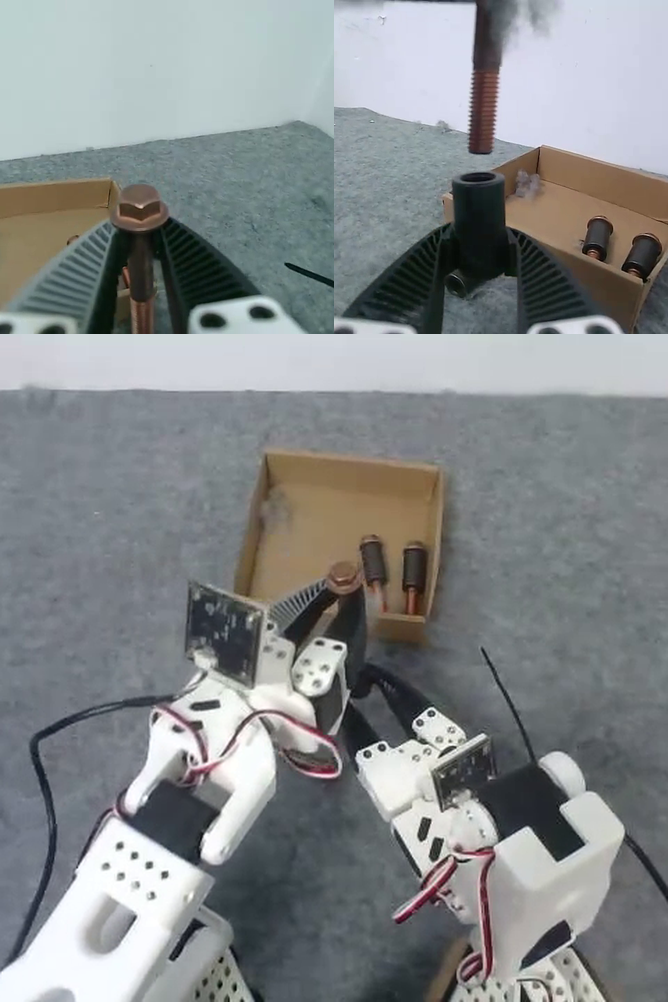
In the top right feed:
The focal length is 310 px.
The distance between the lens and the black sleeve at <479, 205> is 11.1 centimeters.
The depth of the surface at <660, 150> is 39.8 centimeters.
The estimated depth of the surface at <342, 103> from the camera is 70.2 centimeters.
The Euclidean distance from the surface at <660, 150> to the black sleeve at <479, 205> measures 35.6 centimeters.
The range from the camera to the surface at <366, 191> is 34.3 centimeters.
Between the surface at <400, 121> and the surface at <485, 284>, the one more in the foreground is the surface at <485, 284>.
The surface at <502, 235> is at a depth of 11.7 centimeters.
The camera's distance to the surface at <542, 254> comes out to 10.6 centimeters.
